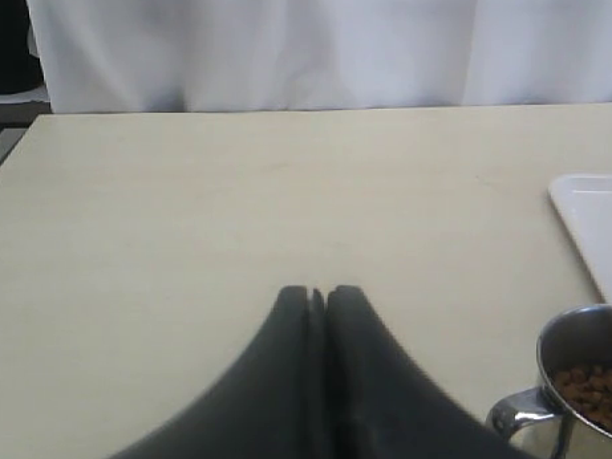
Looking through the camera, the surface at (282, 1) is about 0.595 meters away.
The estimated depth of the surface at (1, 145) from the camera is 0.919 meters.
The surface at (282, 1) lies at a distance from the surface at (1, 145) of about 0.521 meters.
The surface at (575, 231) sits 0.464 meters from the camera.
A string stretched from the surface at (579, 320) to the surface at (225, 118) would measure 0.430 meters.
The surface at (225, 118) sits 0.645 meters from the camera.
